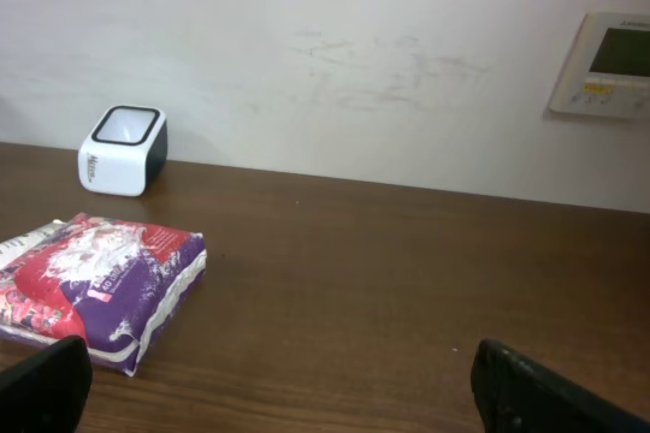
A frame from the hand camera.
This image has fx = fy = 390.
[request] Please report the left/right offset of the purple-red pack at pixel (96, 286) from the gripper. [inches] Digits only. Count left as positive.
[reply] +5.1
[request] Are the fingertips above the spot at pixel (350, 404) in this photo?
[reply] yes
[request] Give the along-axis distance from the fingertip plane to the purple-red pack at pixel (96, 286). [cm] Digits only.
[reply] 15.5
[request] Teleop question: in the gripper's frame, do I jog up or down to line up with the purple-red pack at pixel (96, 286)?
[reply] down
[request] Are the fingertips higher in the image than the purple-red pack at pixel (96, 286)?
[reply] no
